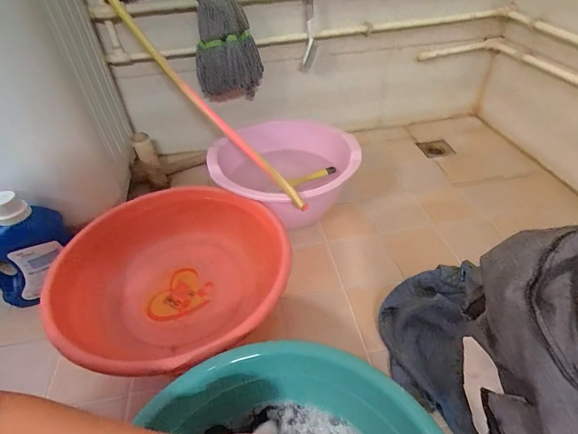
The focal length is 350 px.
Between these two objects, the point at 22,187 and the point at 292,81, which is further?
the point at 292,81

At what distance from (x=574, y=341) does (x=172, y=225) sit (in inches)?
29.11

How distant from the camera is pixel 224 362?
1.606 feet

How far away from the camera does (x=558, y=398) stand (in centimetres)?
31.7

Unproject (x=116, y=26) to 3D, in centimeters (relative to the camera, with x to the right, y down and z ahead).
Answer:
(-45.6, -50.2, 91.5)

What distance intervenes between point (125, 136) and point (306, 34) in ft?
1.984

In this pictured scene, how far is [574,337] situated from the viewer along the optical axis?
0.324 metres

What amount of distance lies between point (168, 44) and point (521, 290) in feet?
3.320

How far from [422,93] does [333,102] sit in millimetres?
377

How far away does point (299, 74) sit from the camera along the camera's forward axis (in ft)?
3.672

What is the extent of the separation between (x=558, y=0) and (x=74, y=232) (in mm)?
1515

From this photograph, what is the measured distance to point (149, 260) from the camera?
76.5cm

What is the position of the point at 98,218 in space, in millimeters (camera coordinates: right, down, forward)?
(-426, 4, 776)

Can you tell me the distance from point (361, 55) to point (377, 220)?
0.593 meters

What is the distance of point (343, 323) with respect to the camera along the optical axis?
0.761 metres

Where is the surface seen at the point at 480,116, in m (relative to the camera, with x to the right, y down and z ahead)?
(0.730, -0.385, 1.324)

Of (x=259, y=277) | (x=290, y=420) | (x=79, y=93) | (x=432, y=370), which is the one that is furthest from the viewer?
(x=79, y=93)

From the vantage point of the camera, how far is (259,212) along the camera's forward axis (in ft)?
2.690

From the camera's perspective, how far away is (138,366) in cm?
51.1

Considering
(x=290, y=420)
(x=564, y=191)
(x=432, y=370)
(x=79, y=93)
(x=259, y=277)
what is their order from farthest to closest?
1. (x=564, y=191)
2. (x=79, y=93)
3. (x=259, y=277)
4. (x=432, y=370)
5. (x=290, y=420)

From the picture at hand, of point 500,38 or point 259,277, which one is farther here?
point 500,38

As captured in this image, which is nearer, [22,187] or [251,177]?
[22,187]

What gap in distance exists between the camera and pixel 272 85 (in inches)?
44.70
